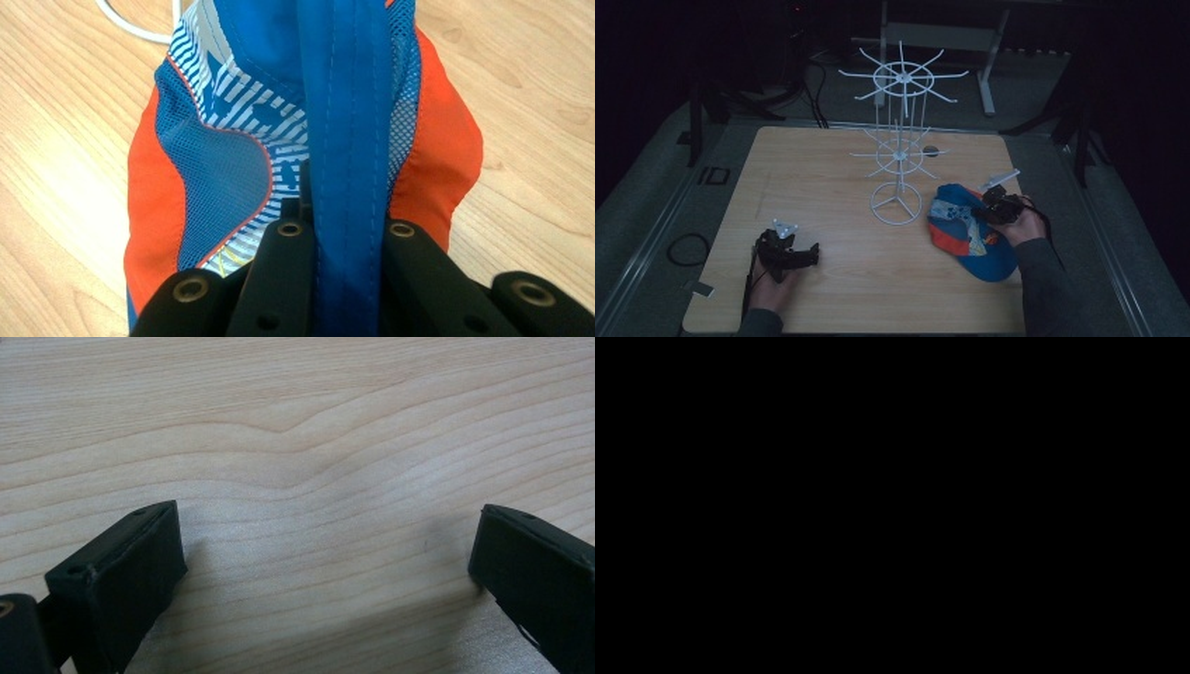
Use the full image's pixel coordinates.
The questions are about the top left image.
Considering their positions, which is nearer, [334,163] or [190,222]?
[334,163]

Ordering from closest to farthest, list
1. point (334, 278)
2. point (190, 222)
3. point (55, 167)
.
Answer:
point (334, 278) → point (190, 222) → point (55, 167)

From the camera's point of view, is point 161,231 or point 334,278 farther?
point 161,231

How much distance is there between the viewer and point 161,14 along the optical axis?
20.9 cm

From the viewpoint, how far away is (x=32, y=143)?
18.5 centimetres

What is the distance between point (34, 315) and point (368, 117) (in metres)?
0.203

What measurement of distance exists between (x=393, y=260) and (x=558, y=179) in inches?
7.76

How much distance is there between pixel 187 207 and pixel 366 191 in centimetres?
11.0

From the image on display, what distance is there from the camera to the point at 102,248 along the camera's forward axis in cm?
17.3

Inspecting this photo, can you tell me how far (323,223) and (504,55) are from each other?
0.721 feet

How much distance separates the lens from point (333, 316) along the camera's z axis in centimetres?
7.1

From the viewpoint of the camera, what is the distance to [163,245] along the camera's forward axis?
0.510ft

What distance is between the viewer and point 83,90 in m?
0.195

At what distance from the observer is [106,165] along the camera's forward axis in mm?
184

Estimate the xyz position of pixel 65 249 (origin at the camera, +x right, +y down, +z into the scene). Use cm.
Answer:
(-13.2, 4.6, 17.2)

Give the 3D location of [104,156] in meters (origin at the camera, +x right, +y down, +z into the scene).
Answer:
(-0.118, -0.007, 0.185)

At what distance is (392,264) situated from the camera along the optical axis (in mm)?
66
